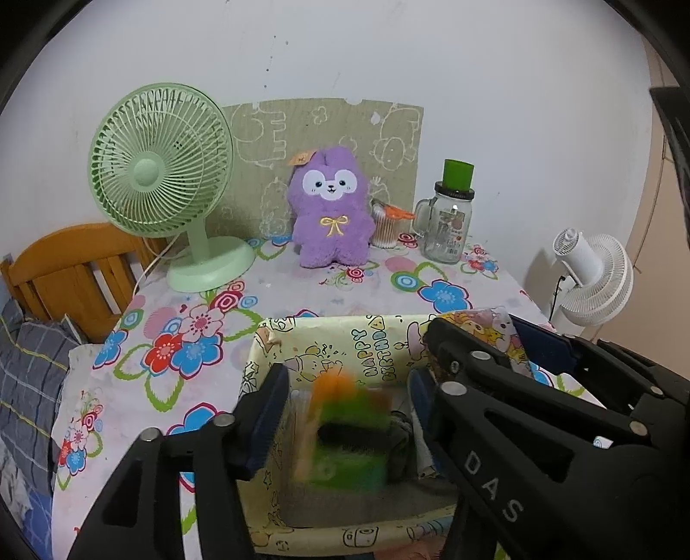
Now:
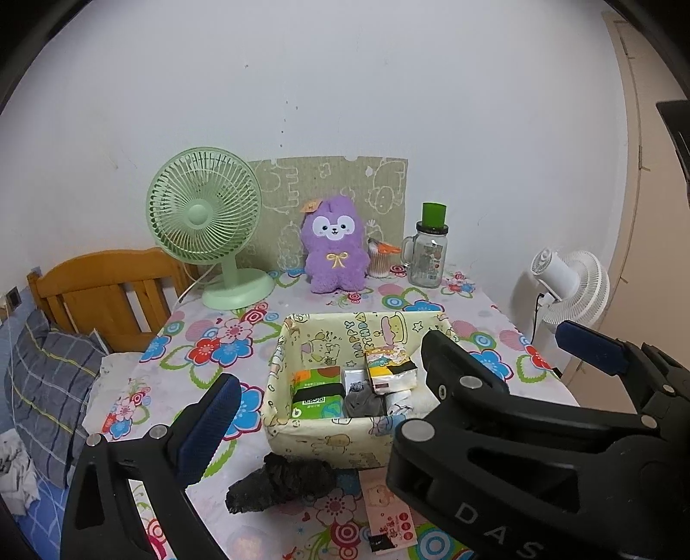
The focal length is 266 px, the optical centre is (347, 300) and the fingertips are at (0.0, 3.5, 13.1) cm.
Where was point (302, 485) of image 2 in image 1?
out of view
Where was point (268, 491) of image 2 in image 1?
out of view
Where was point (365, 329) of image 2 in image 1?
[382, 340]
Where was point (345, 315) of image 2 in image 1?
[352, 319]
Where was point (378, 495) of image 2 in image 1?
out of view
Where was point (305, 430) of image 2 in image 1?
[296, 552]
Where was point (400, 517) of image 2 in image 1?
out of view
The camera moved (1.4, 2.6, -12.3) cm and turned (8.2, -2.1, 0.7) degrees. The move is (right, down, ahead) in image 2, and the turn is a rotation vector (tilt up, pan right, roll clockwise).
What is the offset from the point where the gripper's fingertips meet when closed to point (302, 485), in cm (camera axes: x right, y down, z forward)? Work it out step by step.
In image 1: out of view, so can't triangulate
Depth ≈ 18.5 cm
Right of the camera ≈ -3.9 cm
Down from the camera ≈ 15.8 cm
Offset = (right, down, depth) − fingertips = (-3.9, 15.8, 18.5) − (0.0, 3.5, 13.1) = (-3.9, 12.3, 5.4) cm
Would the fingertips close on that exact spot? no
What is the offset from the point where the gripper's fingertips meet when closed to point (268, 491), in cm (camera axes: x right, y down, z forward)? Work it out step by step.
In image 1: out of view, so can't triangulate
Depth ≈ 18.5 cm
Right of the camera ≈ -7.1 cm
Down from the camera ≈ 17.0 cm
Offset = (right, down, depth) − fingertips = (-7.1, 17.0, 18.5) − (0.0, 3.5, 13.1) = (-7.1, 13.5, 5.4) cm
Would the fingertips close on that exact spot? no
